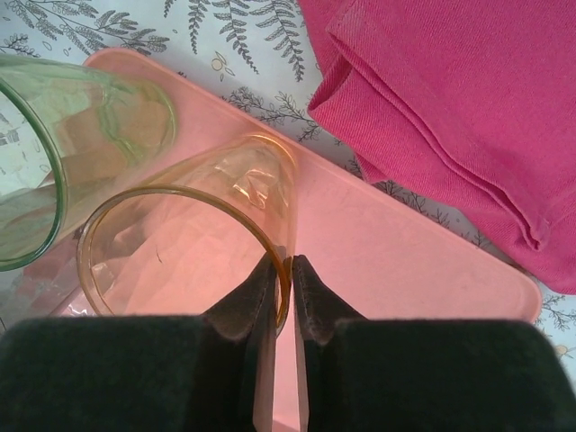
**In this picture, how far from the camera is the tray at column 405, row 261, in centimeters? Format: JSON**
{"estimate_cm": 27.6}

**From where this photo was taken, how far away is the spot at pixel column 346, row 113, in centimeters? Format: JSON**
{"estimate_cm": 18.8}

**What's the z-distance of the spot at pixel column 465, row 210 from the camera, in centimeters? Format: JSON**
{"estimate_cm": 23.1}

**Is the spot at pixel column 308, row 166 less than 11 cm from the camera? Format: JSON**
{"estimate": false}

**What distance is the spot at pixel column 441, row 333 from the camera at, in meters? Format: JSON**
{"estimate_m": 0.034}

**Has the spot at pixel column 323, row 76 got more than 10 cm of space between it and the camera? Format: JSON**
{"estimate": true}

